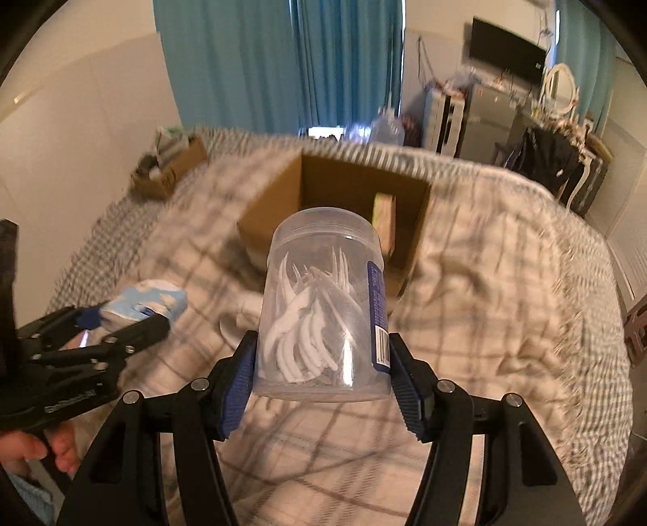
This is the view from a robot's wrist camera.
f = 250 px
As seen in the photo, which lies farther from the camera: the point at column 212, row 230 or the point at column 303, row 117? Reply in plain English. The point at column 303, row 117.
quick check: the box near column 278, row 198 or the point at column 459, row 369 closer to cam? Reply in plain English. That's the point at column 459, row 369.
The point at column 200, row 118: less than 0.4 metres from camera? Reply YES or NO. NO
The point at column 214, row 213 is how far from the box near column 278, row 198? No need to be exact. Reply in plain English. Somewhere around 0.14 metres.
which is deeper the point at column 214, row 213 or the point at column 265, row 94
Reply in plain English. Looks like the point at column 265, row 94.
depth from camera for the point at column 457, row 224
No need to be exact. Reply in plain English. About 0.40 metres from the camera.
